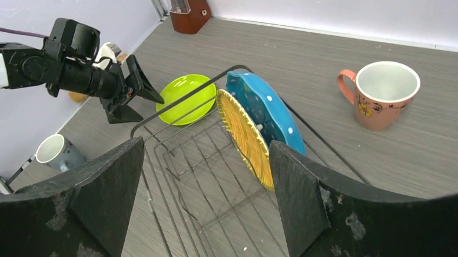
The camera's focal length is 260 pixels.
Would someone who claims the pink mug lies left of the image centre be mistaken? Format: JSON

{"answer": "yes"}

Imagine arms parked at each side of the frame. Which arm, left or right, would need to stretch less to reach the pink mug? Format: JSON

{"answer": "right"}

